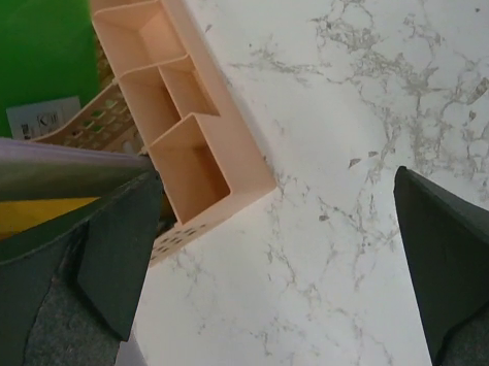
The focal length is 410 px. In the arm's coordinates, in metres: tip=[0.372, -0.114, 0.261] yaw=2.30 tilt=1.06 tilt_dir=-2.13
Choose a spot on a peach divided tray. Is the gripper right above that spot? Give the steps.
Peach divided tray: pixel (164, 104)
Spot straight below the gripper: (398, 176)
Error right in the image ≈ -0.235 m
Error up in the image ≈ 0.077 m
Image right, in the arm's axes = (cos(yaw), sin(yaw)) = (cos(2.30), sin(2.30)) = (-0.666, 0.746)
Image up, in the arm's axes = (-sin(yaw), cos(yaw)) = (-0.746, -0.666)
Move = error right · image right + error up · image up = -0.235 · (-0.666, 0.746) + 0.077 · (-0.746, -0.666) = (0.099, -0.227) m
Goal = tip + move = (0.372, -0.114) + (0.099, -0.227) = (0.471, -0.341) m
Length of the move = √(0.099² + (-0.227)²) = 0.248 m
Lined up (within 0.02 m)? 0.248 ≥ 0.02, so no
